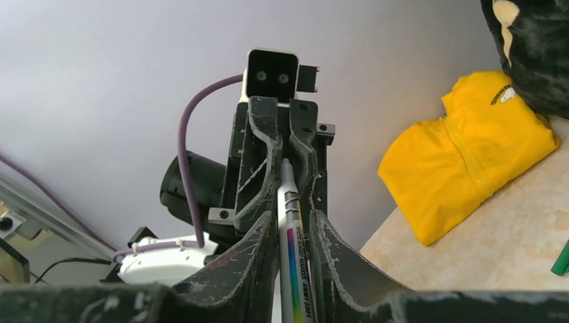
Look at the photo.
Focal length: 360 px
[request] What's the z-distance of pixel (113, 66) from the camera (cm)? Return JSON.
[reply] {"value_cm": 68.3}
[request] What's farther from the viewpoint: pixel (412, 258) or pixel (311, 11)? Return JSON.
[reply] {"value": "pixel (311, 11)"}
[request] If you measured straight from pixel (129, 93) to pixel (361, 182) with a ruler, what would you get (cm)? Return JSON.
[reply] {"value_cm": 49.9}
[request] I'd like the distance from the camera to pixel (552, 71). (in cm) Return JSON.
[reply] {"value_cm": 41.4}
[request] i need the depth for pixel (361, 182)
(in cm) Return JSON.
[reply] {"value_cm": 76.6}
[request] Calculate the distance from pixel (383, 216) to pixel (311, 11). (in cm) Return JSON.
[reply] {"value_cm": 45.6}
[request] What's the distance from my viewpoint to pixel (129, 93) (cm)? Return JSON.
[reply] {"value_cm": 69.6}
